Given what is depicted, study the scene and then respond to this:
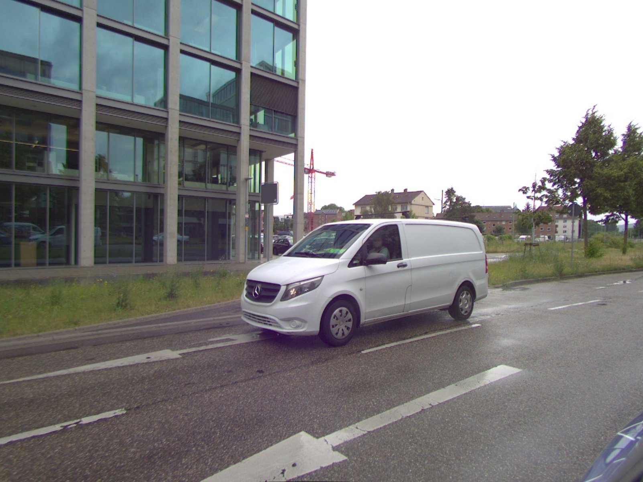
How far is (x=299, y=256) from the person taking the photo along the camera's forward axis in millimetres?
6589

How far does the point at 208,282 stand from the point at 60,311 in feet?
15.3

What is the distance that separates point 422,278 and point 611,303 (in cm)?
603

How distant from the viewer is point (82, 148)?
665 inches

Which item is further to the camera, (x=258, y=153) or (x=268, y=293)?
(x=258, y=153)

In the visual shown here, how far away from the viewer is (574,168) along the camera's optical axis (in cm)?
2682

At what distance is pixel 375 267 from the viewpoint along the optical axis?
6.18m

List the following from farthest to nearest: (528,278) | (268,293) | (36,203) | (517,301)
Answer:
(36,203), (528,278), (517,301), (268,293)

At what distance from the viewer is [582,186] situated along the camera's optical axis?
29.4m

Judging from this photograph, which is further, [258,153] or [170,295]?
[258,153]

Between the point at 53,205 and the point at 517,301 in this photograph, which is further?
the point at 53,205

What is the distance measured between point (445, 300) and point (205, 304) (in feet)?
16.1

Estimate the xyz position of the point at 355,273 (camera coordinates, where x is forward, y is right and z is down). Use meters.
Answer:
(5.92, 0.50, 0.46)

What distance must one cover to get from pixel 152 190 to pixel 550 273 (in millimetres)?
18859

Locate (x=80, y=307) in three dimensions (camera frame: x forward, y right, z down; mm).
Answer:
(7550, -4638, 1235)

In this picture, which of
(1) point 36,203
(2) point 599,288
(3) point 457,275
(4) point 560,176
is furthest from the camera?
(4) point 560,176

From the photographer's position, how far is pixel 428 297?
694 centimetres

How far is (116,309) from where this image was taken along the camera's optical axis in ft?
24.0

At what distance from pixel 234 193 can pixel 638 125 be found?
34.0 metres

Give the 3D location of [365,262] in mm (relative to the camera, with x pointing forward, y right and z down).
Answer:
(6067, 655, 309)

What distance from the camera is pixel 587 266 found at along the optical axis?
1789cm

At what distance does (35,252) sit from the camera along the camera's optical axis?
17490mm

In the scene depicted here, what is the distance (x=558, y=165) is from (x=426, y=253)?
26382 millimetres
